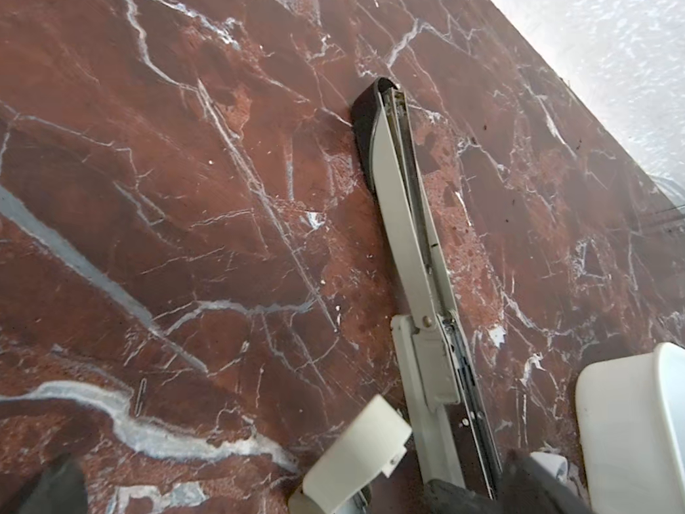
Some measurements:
If this photo were rotated 180 degrees, which would then sit nearer the bottom edge, the longer beige stapler near x=413, y=242 or the short stapler near x=350, y=482? -> The longer beige stapler.
Suppose a depth sensor read the short stapler near x=350, y=482 as exactly as far away as the longer beige stapler near x=413, y=242, and the reading for the longer beige stapler near x=413, y=242 was accurate. Was the reading for the short stapler near x=350, y=482 too high or too low? -> Too high.
